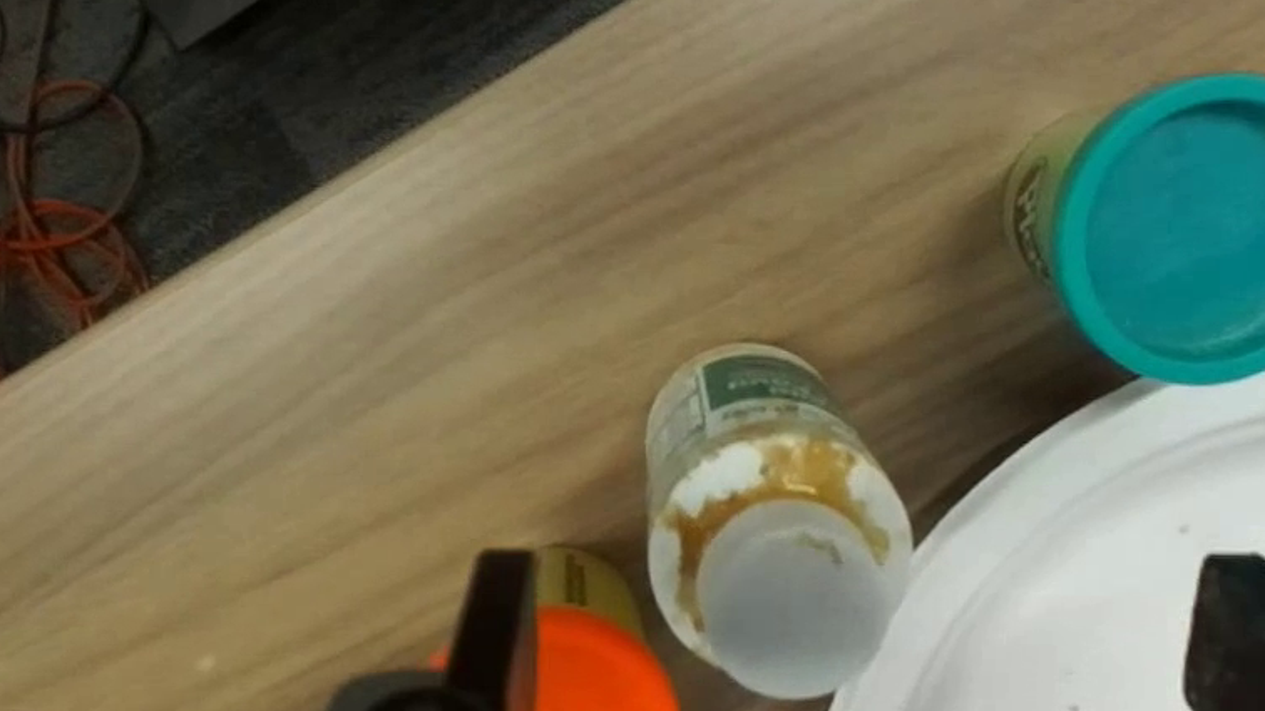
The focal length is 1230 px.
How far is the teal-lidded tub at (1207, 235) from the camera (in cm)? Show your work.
Physical span ≈ 5.1 cm
Edges: (1149, 91), (1256, 373)
Span in the image = √((1256 - 1149)² + (373 - 91)²) = 302 px
Distance from the camera = focal length × physical span / span in the image = 1230 × 5.1 / 302 = 20.8 cm
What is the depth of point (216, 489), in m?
0.268
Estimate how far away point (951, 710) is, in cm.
27.8
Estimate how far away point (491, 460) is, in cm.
26.7
